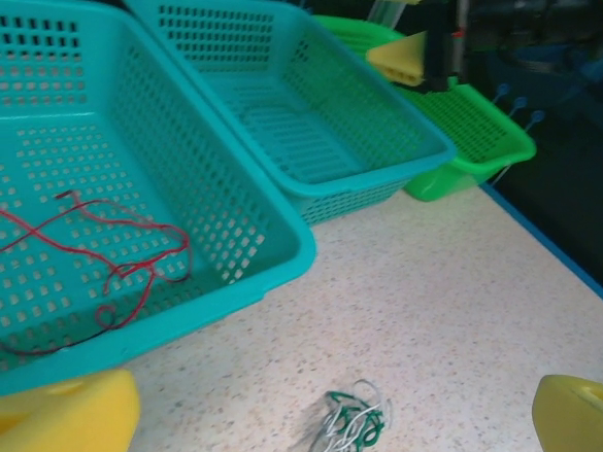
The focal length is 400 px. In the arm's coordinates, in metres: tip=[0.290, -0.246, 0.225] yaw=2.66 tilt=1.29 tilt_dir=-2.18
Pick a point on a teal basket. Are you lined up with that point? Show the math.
Teal basket: pixel (104, 120)
Going straight down, the gripper lands: below the picture
Offset right in the picture ≈ -0.182 m
Offset up in the picture ≈ 0.347 m
Picture right, in the arm's axes = (cos(yaw), sin(yaw)) = (cos(2.66), sin(2.66)) = (-0.886, 0.463)
Picture up, in the arm's axes = (-sin(yaw), cos(yaw)) = (-0.463, -0.886)
Move = offset right × picture right + offset up × picture up = -0.182 × (-0.886, 0.463) + 0.347 × (-0.463, -0.886) = (0.001, -0.392) m
Goal = tip + move = (0.290, -0.246) + (0.001, -0.392) = (0.291, -0.638) m
Length of the move = √(0.001² + (-0.392)²) = 0.392 m
Lined up (within 0.02 m)? 0.392 ≥ 0.02, so no
